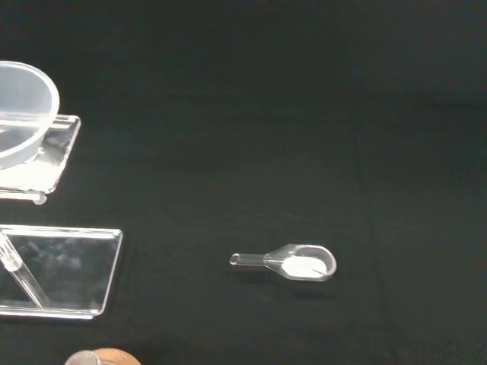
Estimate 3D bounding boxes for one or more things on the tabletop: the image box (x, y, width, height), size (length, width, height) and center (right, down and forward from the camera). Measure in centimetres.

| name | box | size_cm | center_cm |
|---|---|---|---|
| clear glass scoop | [230, 245, 107, 36] | [10.7, 3.2, 1.6] | [4.1, 8.3, 47.9] |

